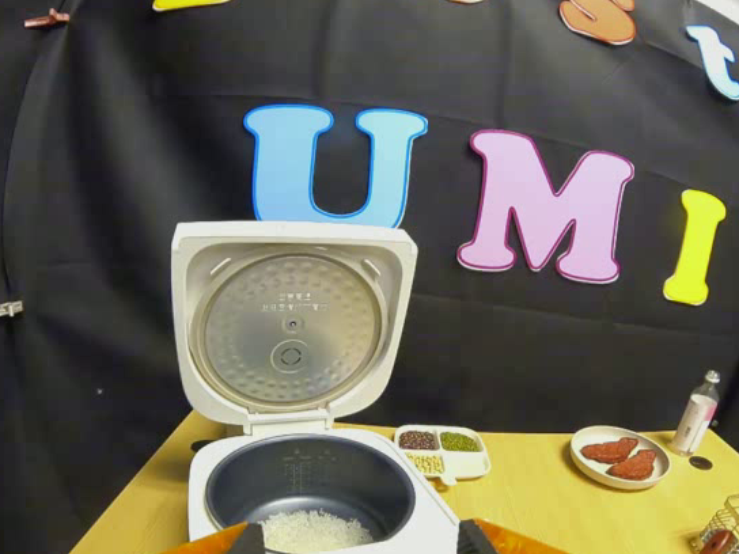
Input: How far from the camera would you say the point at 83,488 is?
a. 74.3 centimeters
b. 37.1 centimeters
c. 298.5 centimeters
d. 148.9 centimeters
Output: a
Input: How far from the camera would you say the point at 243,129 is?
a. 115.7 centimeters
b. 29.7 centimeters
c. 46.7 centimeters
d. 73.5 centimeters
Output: d
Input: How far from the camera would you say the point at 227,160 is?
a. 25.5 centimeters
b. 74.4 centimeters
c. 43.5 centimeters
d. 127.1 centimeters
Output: b
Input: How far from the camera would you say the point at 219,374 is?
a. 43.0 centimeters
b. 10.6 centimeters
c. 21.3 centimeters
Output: a
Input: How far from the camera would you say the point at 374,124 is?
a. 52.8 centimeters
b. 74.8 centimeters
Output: b
